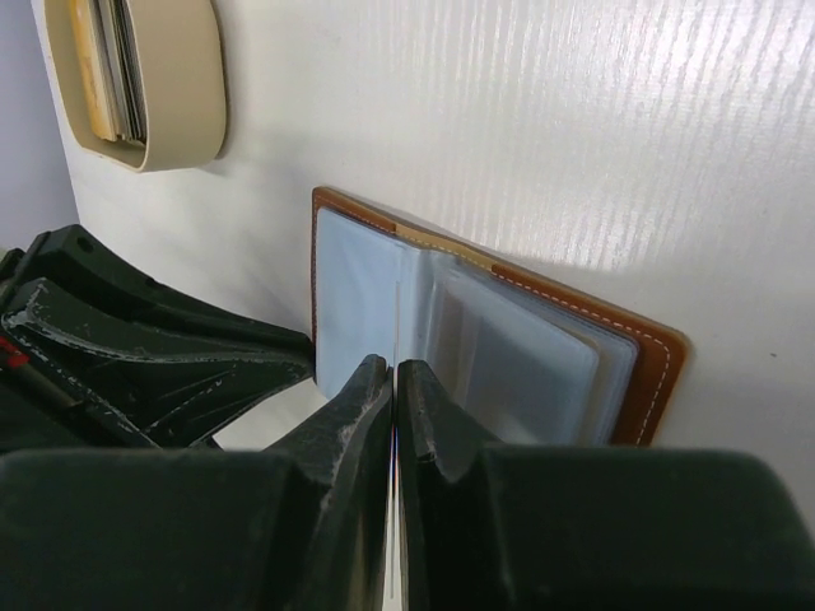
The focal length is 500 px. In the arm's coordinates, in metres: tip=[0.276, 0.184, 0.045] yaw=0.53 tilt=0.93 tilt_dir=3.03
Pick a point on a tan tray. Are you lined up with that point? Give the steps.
Tan tray: at (176, 37)
Spot straight below the gripper: (460, 339)
Offset right in the picture ≈ -0.155 m
Offset up in the picture ≈ 0.103 m
Picture right, in the arm's axes = (cos(yaw), sin(yaw)) = (cos(0.53), sin(0.53)) = (0.863, 0.506)
Picture up, in the arm's axes = (-sin(yaw), cos(yaw)) = (-0.506, 0.863)
Move = offset right × picture right + offset up × picture up = -0.155 × (0.863, 0.506) + 0.103 × (-0.506, 0.863) = (-0.186, 0.010) m
Goal = tip + move = (0.276, 0.184) + (-0.186, 0.010) = (0.090, 0.194) m
Distance to move = √((-0.186)² + 0.010²) = 0.186 m
Lined up (within 0.02 m)? 0.186 ≥ 0.02, so no
